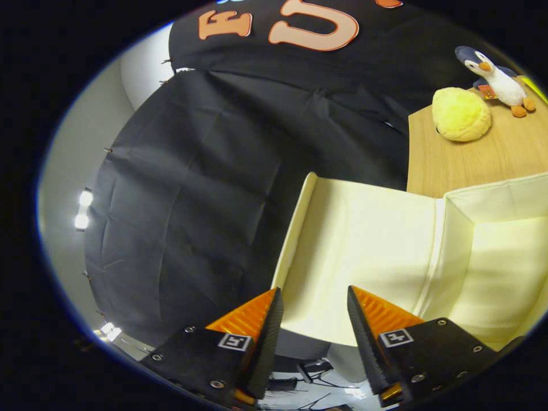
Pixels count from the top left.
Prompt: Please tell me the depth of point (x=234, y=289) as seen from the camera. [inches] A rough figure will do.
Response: About 28 in

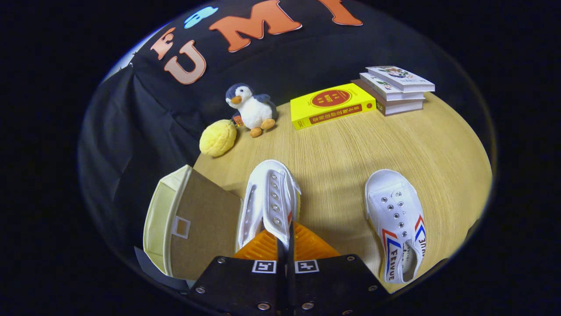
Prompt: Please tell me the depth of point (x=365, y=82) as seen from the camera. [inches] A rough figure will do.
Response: About 15 in

